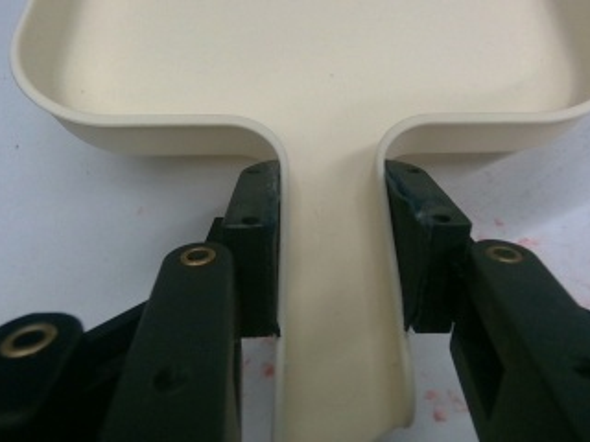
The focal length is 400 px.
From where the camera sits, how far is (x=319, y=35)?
0.127m

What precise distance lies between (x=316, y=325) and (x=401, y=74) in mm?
79

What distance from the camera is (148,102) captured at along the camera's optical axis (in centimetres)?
11.6

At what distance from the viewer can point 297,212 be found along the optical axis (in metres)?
0.102

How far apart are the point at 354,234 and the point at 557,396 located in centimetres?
5.9

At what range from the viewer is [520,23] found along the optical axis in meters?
0.119

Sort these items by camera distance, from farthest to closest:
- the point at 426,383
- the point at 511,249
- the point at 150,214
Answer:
the point at 150,214 > the point at 426,383 > the point at 511,249

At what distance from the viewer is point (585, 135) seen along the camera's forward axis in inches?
5.37

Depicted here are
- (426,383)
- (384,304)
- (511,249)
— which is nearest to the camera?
(511,249)

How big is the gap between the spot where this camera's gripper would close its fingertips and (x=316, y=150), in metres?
0.015

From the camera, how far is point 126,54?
12.5cm

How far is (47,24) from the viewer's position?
118 mm

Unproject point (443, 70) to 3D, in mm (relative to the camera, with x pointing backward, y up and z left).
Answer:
(-118, 45, -45)

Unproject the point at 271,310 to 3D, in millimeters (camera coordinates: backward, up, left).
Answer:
(-78, -17, 4)

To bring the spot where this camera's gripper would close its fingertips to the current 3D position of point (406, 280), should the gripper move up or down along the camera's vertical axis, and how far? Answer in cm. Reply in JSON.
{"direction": "down", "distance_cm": 1.7}

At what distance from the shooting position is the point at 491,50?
11.8 cm

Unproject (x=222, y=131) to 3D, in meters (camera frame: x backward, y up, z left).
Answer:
(-0.097, 0.022, 0.017)

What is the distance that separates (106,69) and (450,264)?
0.113 metres

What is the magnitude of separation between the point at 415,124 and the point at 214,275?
0.060 meters

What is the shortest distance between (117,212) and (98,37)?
0.189 feet

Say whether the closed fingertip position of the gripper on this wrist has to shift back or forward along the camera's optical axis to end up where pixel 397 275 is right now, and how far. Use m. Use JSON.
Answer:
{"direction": "back", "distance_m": 0.020}

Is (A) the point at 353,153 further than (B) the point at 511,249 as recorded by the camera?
Yes

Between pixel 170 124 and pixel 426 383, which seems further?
pixel 426 383

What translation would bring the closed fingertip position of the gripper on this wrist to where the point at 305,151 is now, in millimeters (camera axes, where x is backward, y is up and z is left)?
(-2, 14, 6)

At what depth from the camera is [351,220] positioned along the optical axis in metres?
0.101

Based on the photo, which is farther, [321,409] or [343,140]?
[343,140]
